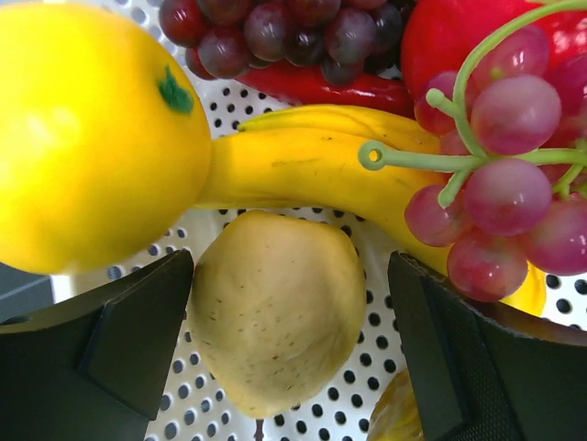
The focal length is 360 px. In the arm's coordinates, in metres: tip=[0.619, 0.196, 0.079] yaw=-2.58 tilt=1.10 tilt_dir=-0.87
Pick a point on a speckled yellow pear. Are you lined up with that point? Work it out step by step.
Speckled yellow pear: pixel (278, 305)
Spot straight below the gripper: (288, 263)
Offset right in the picture ≈ 0.004 m
Offset up in the picture ≈ -0.017 m
Picture right, in the arm's axes = (cos(yaw), sin(yaw)) = (cos(-2.58), sin(-2.58)) = (-0.846, -0.533)
Picture up, in the arm's axes = (-sin(yaw), cos(yaw)) = (0.533, -0.846)
Move = offset right · picture right + offset up · picture up = 0.004 · (-0.846, -0.533) + (-0.017) · (0.533, -0.846) = (-0.012, 0.012) m
Target = tip + move = (0.619, 0.196) + (-0.012, 0.012) = (0.607, 0.208) m
Length of the move = √((-0.012)² + 0.012²) = 0.017 m
Lined up (within 0.02 m)? 0.017 < 0.02, so yes
